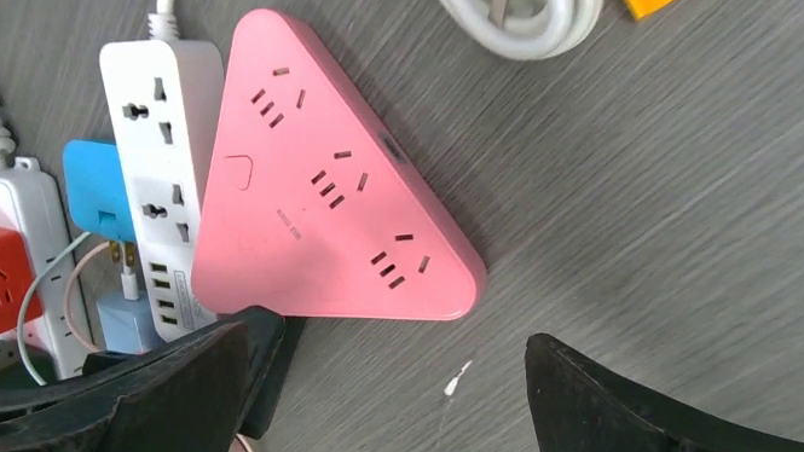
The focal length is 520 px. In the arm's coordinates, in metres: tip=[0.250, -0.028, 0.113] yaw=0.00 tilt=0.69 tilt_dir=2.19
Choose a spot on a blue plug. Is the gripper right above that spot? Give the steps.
Blue plug: at (96, 187)
Where the gripper would land: (463, 270)
Offset right in the image ≈ -0.222 m
Offset up in the image ≈ 0.017 m
Image right, in the arm's axes = (cos(yaw), sin(yaw)) = (cos(0.00), sin(0.00)) = (1.000, 0.000)
Image up, in the arm's axes = (-sin(yaw), cos(yaw)) = (0.000, 1.000)
Move = offset right * image right + offset up * image up = -0.222 * (1.000, 0.000) + 0.017 * (0.000, 1.000) = (-0.222, 0.017) m
New position = tip + move = (0.250, -0.028) + (-0.222, 0.017) = (0.028, -0.011) m
Length of the move = sqrt((-0.222)^2 + 0.017^2) = 0.223 m
Lined up (within 0.02 m)? 0.223 >= 0.02, so no
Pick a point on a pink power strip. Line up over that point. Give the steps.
Pink power strip: at (334, 242)
Where the gripper would land: (463, 270)
Offset right in the image ≈ -0.053 m
Offset up in the image ≈ 0.008 m
Image right, in the arm's axes = (cos(yaw), sin(yaw)) = (cos(0.00), sin(0.00)) = (1.000, 0.000)
Image up, in the arm's axes = (-sin(yaw), cos(yaw)) = (0.000, 1.000)
Move = offset right * image right + offset up * image up = -0.053 * (1.000, 0.000) + 0.008 * (0.000, 1.000) = (-0.053, 0.008) m
New position = tip + move = (0.250, -0.028) + (-0.053, 0.008) = (0.197, -0.020) m
Length of the move = sqrt((-0.053)^2 + 0.008^2) = 0.054 m
Lined up already (within 0.02 m)? 0.054 >= 0.02, so no
